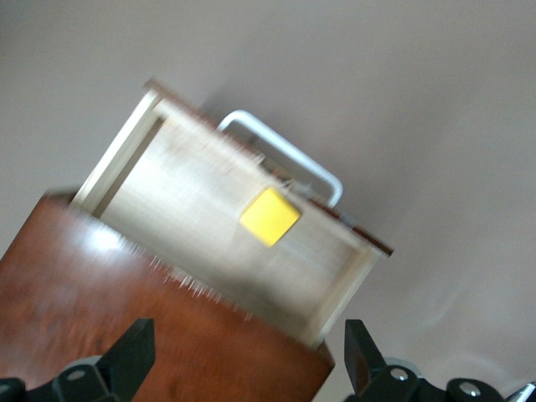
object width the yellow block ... 52 mm.
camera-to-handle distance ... 411 mm.
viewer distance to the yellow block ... 371 mm.
